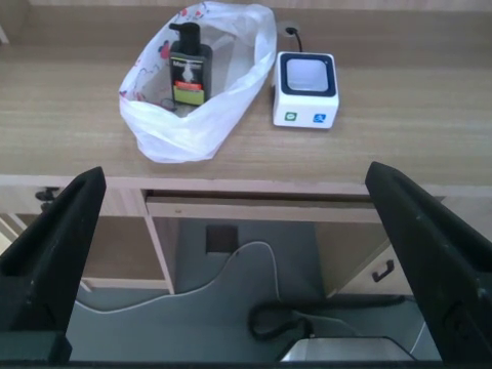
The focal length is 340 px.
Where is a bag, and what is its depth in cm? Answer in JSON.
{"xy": [182, 133], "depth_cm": 44.1}
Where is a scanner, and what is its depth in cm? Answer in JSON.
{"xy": [305, 88], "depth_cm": 49.9}
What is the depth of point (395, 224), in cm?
11.0
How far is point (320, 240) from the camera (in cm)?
112.8
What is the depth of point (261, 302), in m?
1.053
